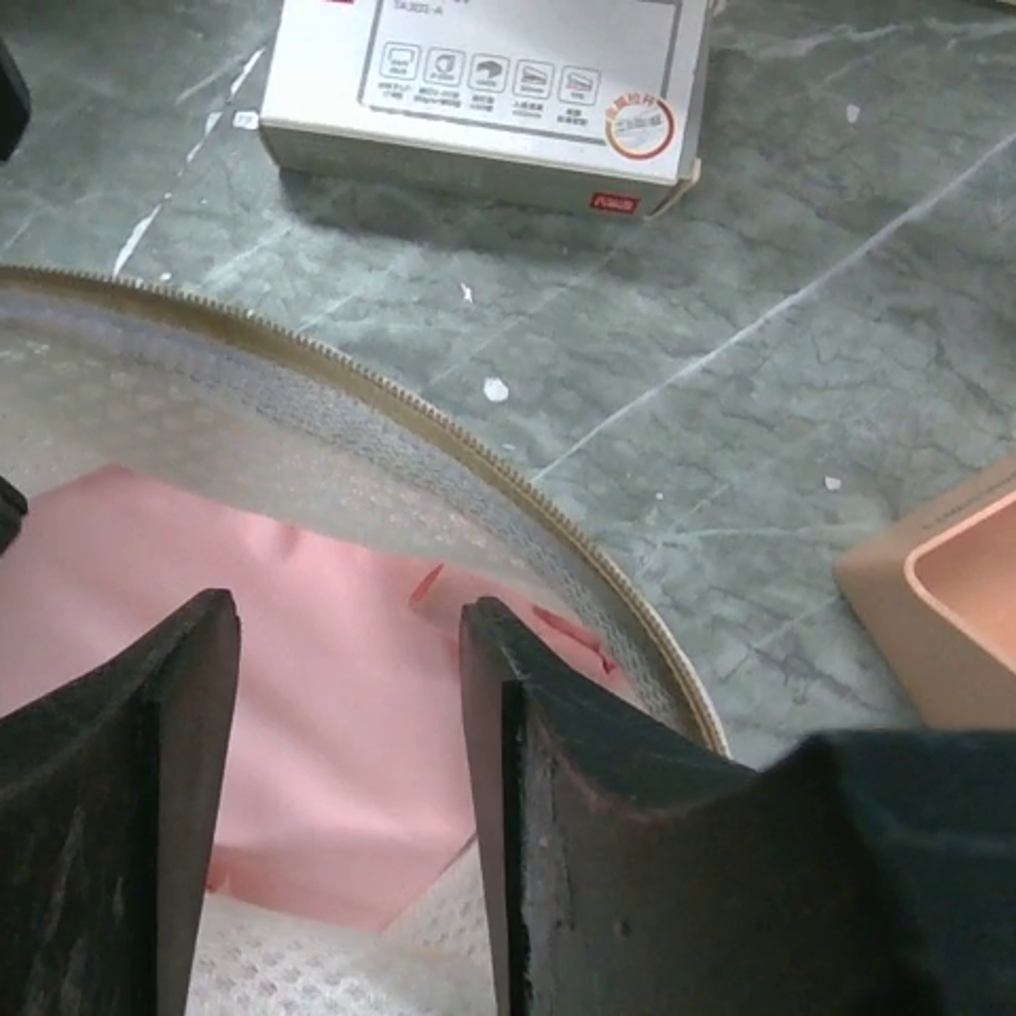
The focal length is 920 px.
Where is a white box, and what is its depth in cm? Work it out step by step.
Pixel: (485, 96)
Edge pixels: (261, 107), (699, 107)
Size in pixels = 699 - 261 = 438 px
Real size ≈ 11.4 cm
Depth = focal length × real size / size in pixels = 920 × 11.4 / 438 = 23.9 cm
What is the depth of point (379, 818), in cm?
20.4
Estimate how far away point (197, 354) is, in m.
0.125
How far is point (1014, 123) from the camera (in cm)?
26.1
